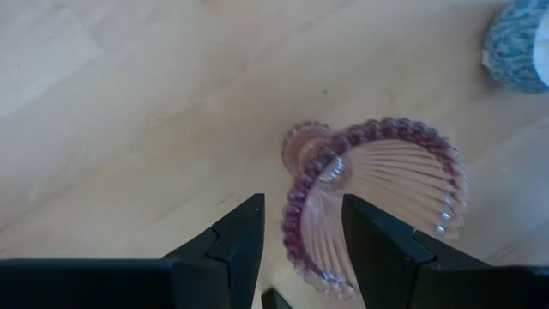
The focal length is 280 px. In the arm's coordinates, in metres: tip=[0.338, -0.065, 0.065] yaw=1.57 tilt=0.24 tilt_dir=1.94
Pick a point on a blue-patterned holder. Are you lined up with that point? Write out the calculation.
Blue-patterned holder: pixel (508, 55)
Going straight down, the gripper lands at: (268, 158)
Offset right in the picture ≈ 0.136 m
Offset up in the picture ≈ 0.062 m
Picture right, in the arm's axes = (cos(yaw), sin(yaw)) = (cos(1.57), sin(1.57)) = (0.001, 1.000)
Picture up, in the arm's axes = (-sin(yaw), cos(yaw)) = (-1.000, 0.001)
Move = offset right · picture right + offset up · picture up = 0.136 · (0.001, 1.000) + 0.062 · (-1.000, 0.001) = (-0.062, 0.136) m
Target = tip + move = (0.338, -0.065) + (-0.062, 0.136) = (0.276, 0.071) m
Distance to move = √((-0.062)² + 0.136²) = 0.149 m
Lined up (within 0.02 m)? 0.149 ≥ 0.02, so no
